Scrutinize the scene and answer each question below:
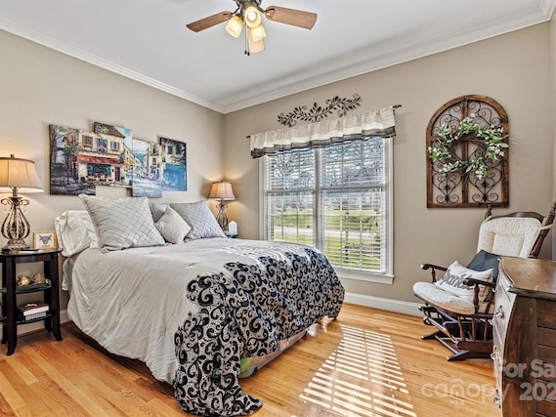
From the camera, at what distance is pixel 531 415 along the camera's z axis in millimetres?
1008

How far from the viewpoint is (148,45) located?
9.77ft

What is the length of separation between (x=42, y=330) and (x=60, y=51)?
270 centimetres

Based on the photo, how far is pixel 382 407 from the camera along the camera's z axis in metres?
1.63

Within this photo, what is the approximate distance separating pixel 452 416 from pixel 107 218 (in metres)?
2.87

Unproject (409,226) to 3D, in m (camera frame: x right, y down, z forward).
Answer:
(1.40, 0.19, 3.08)

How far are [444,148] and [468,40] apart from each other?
41.4 inches

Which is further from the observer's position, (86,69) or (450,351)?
(86,69)

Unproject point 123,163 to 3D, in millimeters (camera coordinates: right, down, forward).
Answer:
(-1785, -519, 3397)

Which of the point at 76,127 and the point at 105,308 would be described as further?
the point at 76,127

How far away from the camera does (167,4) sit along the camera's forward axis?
94.3 inches

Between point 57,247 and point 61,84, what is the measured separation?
1.61 m

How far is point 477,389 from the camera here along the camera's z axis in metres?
1.78

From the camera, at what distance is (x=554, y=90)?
231cm

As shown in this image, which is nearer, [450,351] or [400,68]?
[450,351]

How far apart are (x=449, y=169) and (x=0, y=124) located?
13.3 feet

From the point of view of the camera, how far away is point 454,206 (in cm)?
281

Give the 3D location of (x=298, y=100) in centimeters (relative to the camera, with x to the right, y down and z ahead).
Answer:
(28, -145, 390)

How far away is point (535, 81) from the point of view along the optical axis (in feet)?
8.13

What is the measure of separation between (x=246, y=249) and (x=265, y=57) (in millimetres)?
2185

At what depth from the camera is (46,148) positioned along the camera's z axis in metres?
2.82
